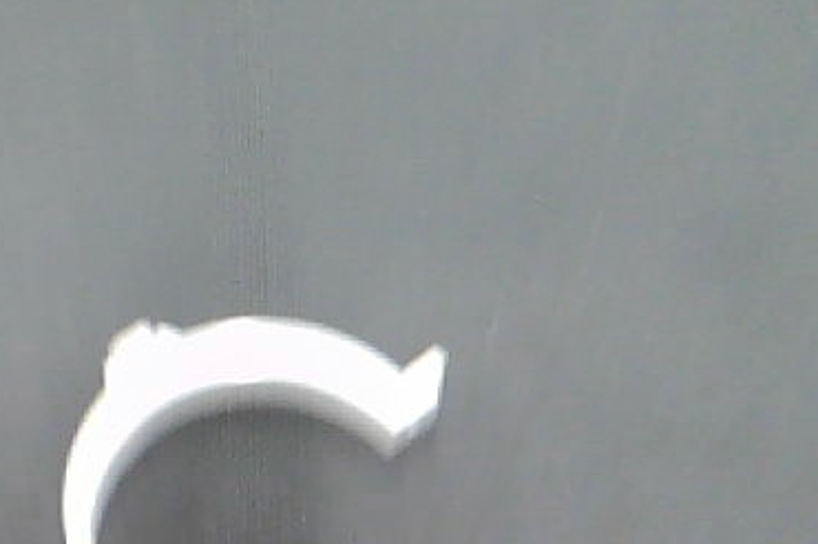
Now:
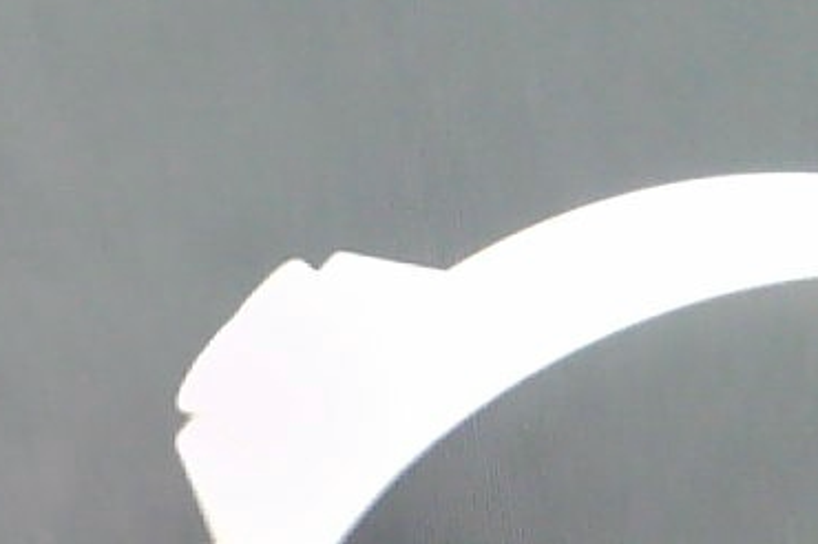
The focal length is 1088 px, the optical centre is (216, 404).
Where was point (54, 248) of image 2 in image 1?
out of view
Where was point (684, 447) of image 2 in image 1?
[515, 127]
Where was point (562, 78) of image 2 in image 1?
out of view
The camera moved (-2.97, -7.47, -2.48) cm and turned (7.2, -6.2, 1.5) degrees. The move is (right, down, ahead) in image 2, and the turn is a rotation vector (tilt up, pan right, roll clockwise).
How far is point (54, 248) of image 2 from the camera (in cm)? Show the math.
In image 1: out of view, so can't triangulate
Depth ≈ 53.4 cm
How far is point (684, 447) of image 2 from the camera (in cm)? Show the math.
In image 1: (515, 127)
Lens distortion: small
Without the rotation = (515, 127) rotated by (-7.2, 6.2, -1.5) degrees = (631, 252)
Parallax in y = 252 - 447 = -195 px
Pixels from centre = 252 - 404 = -152 px
Depth = (focal length × move down - pixels from centre × move ahead) / parallax = (1088 × (-7.47) - (-152) × (-2.48)) / (-195) = (-8127.36 - 376.96) / (-195) = -8504.32 / (-195) = 43.6 cm
